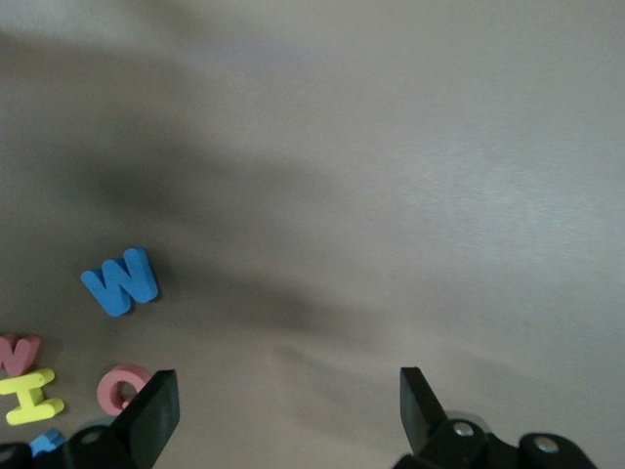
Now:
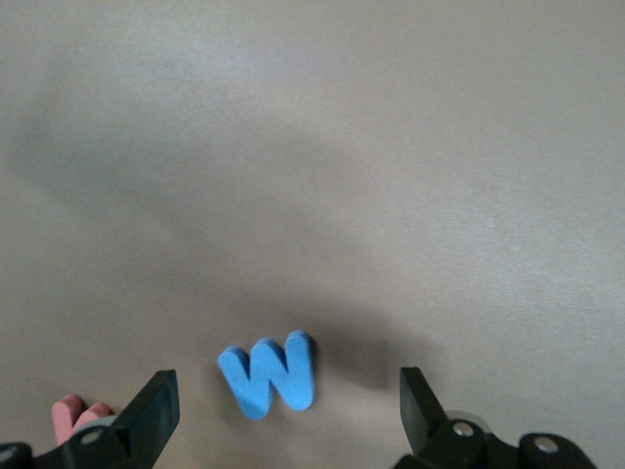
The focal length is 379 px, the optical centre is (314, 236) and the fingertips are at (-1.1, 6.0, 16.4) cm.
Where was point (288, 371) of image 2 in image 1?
[130, 275]
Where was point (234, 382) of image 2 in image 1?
[96, 292]
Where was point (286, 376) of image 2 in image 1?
[130, 279]
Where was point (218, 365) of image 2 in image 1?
[81, 282]
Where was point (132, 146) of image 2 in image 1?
out of view
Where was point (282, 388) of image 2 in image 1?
[129, 288]
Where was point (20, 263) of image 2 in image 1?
out of view
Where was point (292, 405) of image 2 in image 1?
[139, 300]
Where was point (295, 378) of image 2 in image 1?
[136, 279]
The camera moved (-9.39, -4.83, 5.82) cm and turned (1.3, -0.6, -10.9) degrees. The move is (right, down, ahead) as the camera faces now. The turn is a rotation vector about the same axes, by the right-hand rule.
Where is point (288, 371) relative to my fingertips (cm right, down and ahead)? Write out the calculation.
Match in image 1: (130, 275)
Lens distortion: small
Without the rotation = (130, 275) rotated by (-1.3, 0.6, 10.9) degrees = (130, 248)
Disparity in x = 130 - 288 = -158 px
Pixels from centre = 130 - 314 = -184 px
Depth = (focal length * move right - pixels from centre * move ahead) / disparity = (379 * (-9.39) - (-184) * 5.82) / (-158) = (-3558.81 - (-1070.88)) / (-158) = -2487.93 / (-158) = 15.7 cm
Right of the camera = (x - centre x) * depth / focal length = (288 - 314) * 15.7 / 379 = -1.1 cm
Down from the camera = (y - centre y) * depth / focal length = (371 - 236) * 15.7 / 379 = 5.6 cm
From the fingertips = (right, down, depth) - fingertips = (-1.1, 5.6, 15.7) - (-1.1, 6.0, 16.4) = (0.0, -0.4, -0.7) cm
Would closing now pinch that exact spot? yes
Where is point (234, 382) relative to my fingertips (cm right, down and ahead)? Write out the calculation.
Match in image 1: (96, 292)
Lens distortion: small
Without the rotation = (96, 292) rotated by (-1.3, 0.6, 10.9) degrees = (93, 259)
Disparity in x = 93 - 234 = -141 px
Pixels from centre = 93 - 314 = -221 px
Depth = (focal length * move right - pixels from centre * move ahead) / disparity = (379 * (-9.39) - (-221) * 5.82) / (-141) = (-3558.81 - (-1286.22)) / (-141) = -2272.59 / (-141) = 16.1 cm
Right of the camera = (x - centre x) * depth / focal length = (234 - 314) * 16.1 / 379 = -3.4 cm
Down from the camera = (y - centre y) * depth / focal length = (382 - 236) * 16.1 / 379 = 6.2 cm
From the fingertips = (right, down, depth) - fingertips = (-3.4, 6.2, 16.1) - (-1.1, 6.0, 16.4) = (-2.3, 0.2, -0.3) cm
Would closing now pinch that exact spot? maybe
